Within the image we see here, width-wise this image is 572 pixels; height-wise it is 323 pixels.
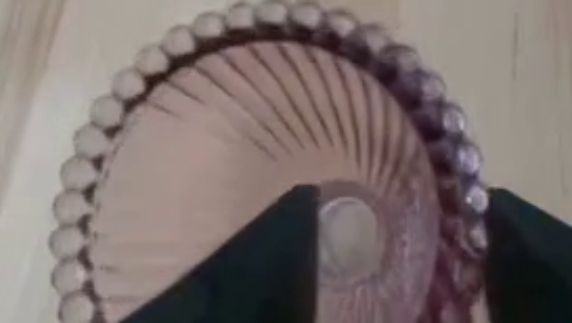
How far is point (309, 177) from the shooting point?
4.58 inches

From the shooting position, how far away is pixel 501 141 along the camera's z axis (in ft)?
0.598

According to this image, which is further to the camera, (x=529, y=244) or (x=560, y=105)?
(x=560, y=105)

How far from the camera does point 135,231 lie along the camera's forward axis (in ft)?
0.383

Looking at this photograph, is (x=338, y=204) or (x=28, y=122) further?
(x=28, y=122)

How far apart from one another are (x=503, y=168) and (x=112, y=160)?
109 mm

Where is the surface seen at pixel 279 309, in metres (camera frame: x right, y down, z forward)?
(0.000, 0.016, 0.075)

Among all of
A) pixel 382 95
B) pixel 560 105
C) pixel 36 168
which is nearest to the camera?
pixel 382 95

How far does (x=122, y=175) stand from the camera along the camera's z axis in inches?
4.58

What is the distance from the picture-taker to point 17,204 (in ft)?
0.807

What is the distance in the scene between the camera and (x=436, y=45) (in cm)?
20.2

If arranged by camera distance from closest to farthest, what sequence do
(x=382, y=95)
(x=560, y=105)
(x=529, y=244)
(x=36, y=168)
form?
(x=529, y=244)
(x=382, y=95)
(x=560, y=105)
(x=36, y=168)

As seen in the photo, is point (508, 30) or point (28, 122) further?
point (28, 122)

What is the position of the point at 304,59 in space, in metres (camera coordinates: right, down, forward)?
(0.003, -0.017, 0.110)

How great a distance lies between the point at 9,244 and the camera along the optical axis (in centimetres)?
24.1

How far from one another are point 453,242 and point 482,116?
99mm

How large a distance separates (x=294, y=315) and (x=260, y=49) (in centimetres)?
4.6

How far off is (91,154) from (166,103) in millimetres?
15

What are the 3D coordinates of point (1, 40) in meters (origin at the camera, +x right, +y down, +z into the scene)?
(-0.116, -0.050, 0.285)

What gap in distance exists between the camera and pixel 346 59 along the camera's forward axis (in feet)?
0.350

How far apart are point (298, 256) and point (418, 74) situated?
36mm

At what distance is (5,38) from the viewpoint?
0.284 metres
